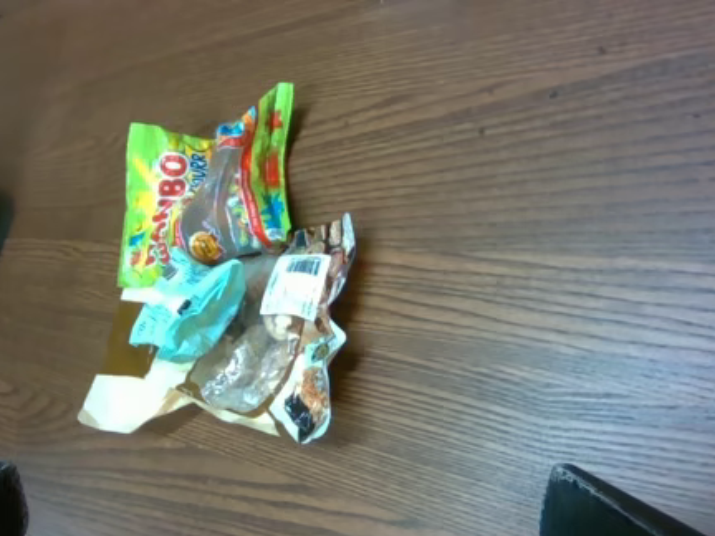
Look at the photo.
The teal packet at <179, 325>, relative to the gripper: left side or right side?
left

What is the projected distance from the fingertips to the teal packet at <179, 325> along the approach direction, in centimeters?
roughly 20.6 centimeters

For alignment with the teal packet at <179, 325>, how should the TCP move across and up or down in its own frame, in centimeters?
6.0 centimeters to the left, 7.5 centimeters down

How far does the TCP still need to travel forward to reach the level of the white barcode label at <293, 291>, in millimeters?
roughly 251 millimeters

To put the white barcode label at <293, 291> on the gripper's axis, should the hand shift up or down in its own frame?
down

